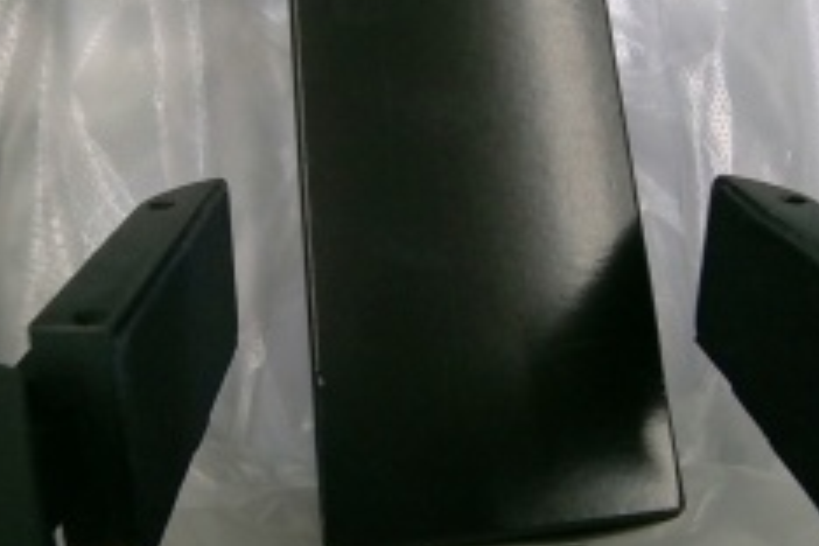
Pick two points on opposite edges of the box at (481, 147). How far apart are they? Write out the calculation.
Real size ≈ 4.2 cm
Edge pixels: (302, 159), (627, 139)
Apparent size = √((627 - 302)² + (159 - 139)²) = 326 px
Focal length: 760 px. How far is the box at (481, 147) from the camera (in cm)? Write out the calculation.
Depth = focal length × real size / apparent size = 760 × 4.2 / 326 = 9.8 cm
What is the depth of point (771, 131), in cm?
16.6
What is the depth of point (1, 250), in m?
0.13
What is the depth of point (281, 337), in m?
0.14
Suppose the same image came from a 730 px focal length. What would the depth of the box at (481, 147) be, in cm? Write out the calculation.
Depth = focal length × real size / apparent size = 730 × 4.2 / 326 = 9.4 cm
